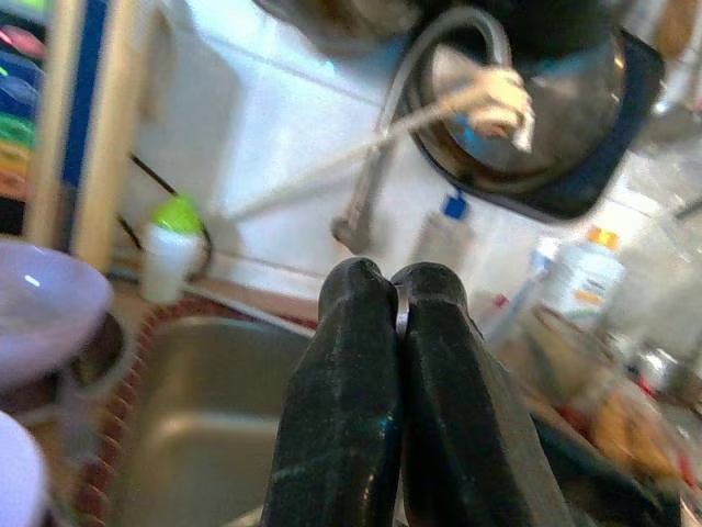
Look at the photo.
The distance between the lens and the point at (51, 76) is 12.6 inches.
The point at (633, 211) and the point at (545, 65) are 13.9 inches apart.
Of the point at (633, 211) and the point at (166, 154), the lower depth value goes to the point at (166, 154).
